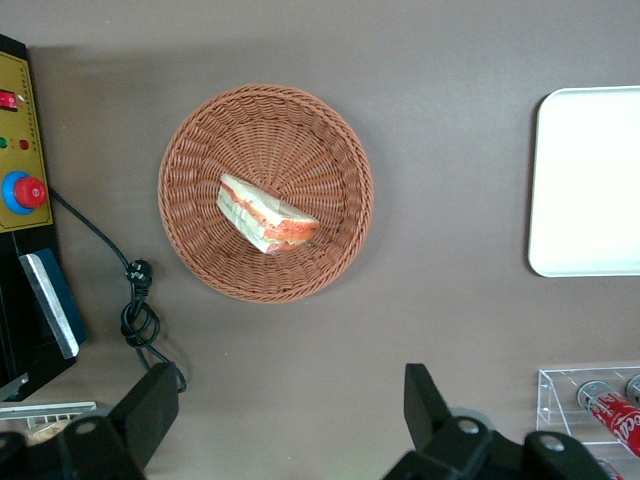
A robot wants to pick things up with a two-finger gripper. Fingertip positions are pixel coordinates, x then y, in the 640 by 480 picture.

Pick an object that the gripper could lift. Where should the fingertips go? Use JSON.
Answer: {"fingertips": [[124, 298], [153, 300]]}

